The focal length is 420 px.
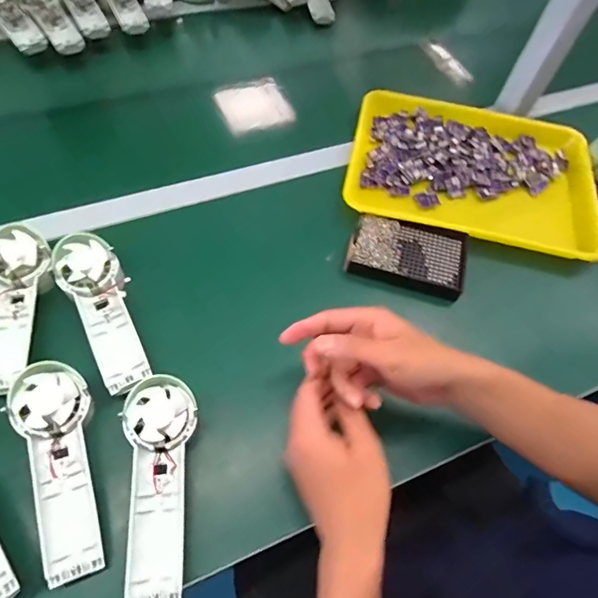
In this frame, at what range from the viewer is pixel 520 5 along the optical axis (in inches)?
29.06

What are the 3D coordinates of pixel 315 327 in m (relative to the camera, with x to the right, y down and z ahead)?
(0.015, 0.025, 0.374)

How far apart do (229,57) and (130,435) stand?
728mm

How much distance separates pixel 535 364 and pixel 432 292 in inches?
5.93

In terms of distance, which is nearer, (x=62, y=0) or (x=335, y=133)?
(x=62, y=0)

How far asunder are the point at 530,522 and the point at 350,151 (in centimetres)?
46.9

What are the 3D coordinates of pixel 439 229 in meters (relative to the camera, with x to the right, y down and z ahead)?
(0.175, -0.086, 0.529)

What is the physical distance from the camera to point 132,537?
1.131 ft

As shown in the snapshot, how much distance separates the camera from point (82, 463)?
0.374 m

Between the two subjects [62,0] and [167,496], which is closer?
[167,496]

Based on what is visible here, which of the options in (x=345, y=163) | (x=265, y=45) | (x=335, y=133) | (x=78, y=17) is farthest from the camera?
(x=335, y=133)

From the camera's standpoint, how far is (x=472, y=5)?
0.798m

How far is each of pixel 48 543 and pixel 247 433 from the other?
231mm

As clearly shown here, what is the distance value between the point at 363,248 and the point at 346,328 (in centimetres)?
17.1

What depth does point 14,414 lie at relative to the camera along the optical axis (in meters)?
0.365

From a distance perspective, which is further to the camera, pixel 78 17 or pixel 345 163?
pixel 78 17

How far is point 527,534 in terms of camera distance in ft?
1.184

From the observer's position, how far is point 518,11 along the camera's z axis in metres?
0.749

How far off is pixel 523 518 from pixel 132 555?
13.57 inches

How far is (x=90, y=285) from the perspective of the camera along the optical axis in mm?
450

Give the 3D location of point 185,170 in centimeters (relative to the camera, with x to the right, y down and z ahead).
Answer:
(-26.9, -30.5, 100.6)

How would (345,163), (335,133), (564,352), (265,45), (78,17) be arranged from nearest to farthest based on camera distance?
(564,352) < (345,163) < (78,17) < (265,45) < (335,133)

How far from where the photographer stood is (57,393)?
0.370 meters
